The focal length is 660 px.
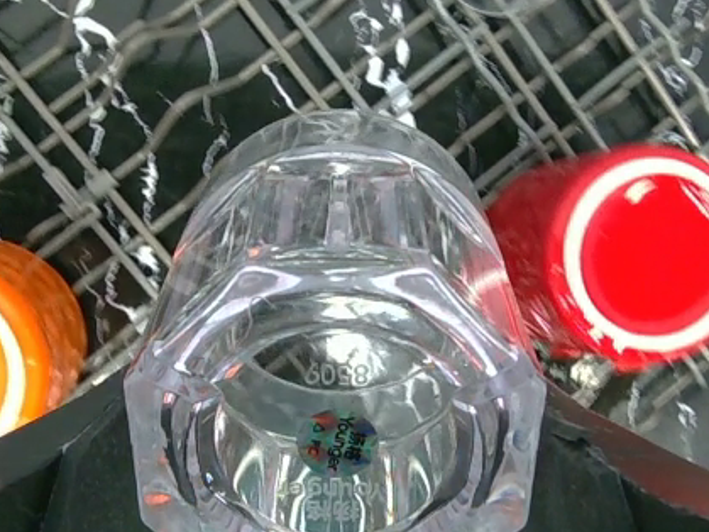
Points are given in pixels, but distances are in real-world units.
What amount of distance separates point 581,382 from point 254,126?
8.25 inches

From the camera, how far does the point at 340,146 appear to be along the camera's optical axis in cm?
14.1

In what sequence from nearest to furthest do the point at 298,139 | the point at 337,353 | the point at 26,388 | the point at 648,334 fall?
the point at 337,353 → the point at 298,139 → the point at 26,388 → the point at 648,334

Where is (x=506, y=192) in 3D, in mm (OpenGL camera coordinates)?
(72, 35, -314)

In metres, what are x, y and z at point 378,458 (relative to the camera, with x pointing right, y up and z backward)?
(0.004, -0.034, -0.116)

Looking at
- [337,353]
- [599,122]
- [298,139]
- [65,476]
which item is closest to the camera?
[65,476]

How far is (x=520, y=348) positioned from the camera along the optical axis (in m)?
0.103

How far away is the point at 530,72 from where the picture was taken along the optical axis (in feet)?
1.071

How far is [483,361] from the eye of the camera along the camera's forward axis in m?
0.101

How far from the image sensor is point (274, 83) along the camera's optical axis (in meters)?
0.313

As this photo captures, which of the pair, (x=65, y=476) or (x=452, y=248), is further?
(x=452, y=248)

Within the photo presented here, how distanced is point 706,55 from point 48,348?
1.120 ft

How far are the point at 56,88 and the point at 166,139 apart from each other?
5.3 centimetres

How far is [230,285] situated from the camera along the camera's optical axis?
10.0 cm

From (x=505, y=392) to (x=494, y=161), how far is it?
9.53 inches

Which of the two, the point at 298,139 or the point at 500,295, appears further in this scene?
the point at 298,139

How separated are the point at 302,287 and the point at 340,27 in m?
0.246

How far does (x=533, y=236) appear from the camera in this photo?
25.6 centimetres

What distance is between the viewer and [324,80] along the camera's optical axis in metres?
0.316

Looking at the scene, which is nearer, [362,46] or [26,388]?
[26,388]

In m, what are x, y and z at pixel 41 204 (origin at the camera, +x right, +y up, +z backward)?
(-0.144, 0.028, -0.301)

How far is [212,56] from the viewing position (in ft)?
1.010

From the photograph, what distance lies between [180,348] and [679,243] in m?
0.206
